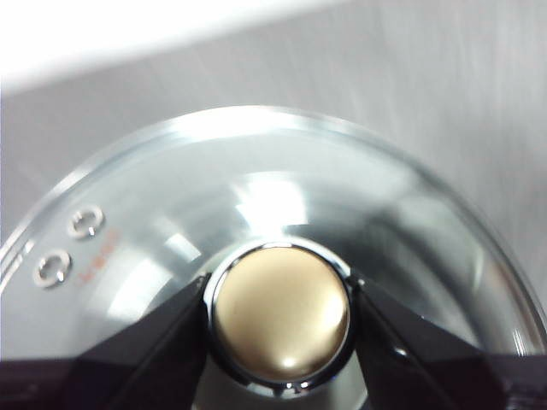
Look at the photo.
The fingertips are 10 in off the tabletop.
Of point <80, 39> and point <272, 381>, point <272, 381> is higher.
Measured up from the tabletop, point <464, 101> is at 0 in.
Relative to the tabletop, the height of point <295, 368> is 11 in.
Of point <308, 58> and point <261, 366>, point <308, 58> is lower.
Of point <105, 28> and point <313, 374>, point <105, 28> is lower.
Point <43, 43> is 2 in above the tabletop.
